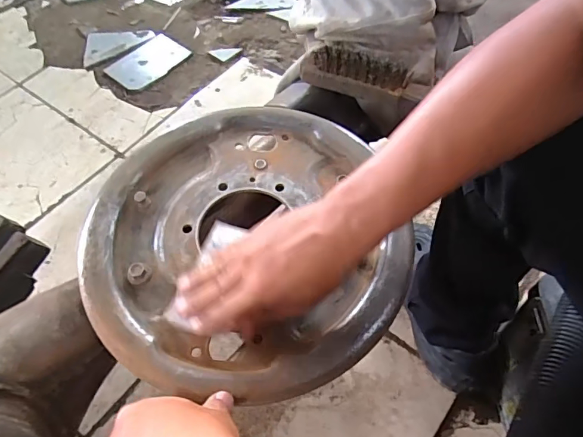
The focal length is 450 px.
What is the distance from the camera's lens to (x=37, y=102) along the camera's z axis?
1.033 metres

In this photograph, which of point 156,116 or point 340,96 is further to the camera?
point 156,116

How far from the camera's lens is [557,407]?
0.435m

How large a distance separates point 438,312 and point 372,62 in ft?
1.073

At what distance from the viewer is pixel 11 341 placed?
0.374 meters

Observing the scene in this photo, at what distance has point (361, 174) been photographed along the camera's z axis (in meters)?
0.335

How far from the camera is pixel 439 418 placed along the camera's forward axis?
649 mm

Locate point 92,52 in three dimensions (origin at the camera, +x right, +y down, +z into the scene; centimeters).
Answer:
(-49.5, -41.3, 112.2)

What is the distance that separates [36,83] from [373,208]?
1033 millimetres

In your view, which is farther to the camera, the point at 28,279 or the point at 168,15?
the point at 168,15

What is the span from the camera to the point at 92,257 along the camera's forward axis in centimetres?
40.3

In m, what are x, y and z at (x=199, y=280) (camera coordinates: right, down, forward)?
(-0.077, 0.052, 0.382)

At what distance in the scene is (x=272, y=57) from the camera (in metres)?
1.100

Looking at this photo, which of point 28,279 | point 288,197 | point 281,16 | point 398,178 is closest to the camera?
point 398,178

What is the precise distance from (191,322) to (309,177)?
18.3 cm

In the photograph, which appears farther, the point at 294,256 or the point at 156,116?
the point at 156,116

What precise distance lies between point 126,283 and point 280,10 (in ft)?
3.214

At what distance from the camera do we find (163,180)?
18.25 inches

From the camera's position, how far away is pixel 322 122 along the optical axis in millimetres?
480

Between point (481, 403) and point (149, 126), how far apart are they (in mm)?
831

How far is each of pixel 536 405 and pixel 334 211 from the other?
1.004ft

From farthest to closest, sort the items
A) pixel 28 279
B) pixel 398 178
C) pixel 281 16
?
pixel 281 16 → pixel 28 279 → pixel 398 178

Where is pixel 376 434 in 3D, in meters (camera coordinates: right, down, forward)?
(0.121, 0.310, 0.646)
